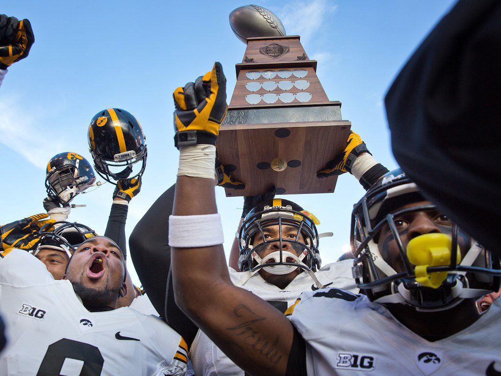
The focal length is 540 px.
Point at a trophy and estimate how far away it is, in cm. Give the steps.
Pixel: (278, 113)
Edge pixels: (260, 6), (290, 193)
Size in the image = √((290 - 260)² + (193 - 6)²) = 189 px
Physical size ≈ 58.0 cm
Depth = focal length · physical size / size in the image = 540 · 58.0 / 189 = 165.7 cm
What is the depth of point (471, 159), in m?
0.76
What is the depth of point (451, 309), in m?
1.01
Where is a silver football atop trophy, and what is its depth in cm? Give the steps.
Pixel: (255, 22)
Edge pixels: (229, 19), (284, 28)
Size in the image = √((284 - 229)² + (28 - 19)²) = 56 px
Physical size ≈ 22.6 cm
Depth = focal length · physical size / size in the image = 540 · 22.6 / 56 = 217.9 cm
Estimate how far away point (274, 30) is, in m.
2.15
